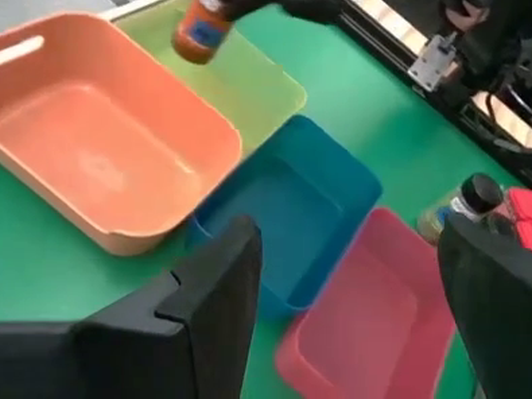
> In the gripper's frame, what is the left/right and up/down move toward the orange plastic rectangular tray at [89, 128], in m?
left 0.222 metres, down 0.058 metres
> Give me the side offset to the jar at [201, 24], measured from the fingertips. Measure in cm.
left 10.8 centimetres
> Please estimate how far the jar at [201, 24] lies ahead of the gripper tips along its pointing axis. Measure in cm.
31.5 centimetres
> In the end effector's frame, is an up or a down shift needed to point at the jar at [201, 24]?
up
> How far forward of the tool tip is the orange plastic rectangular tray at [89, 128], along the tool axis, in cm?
30.7 centimetres
